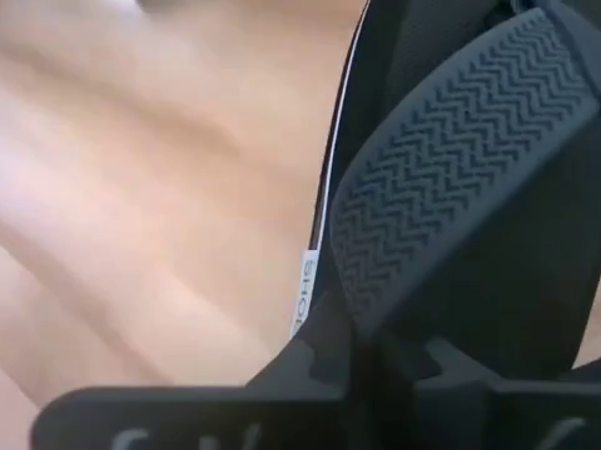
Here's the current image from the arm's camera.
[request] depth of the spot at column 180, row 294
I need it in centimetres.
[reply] roughly 22.0 cm
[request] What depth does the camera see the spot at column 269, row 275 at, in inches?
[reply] roughly 8.3 in
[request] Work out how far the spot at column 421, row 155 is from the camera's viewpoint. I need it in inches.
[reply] roughly 3.2 in
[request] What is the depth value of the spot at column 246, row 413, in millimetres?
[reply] roughly 35 mm
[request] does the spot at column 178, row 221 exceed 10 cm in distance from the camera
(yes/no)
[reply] yes
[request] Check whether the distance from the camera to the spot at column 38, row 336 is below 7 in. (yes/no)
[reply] no
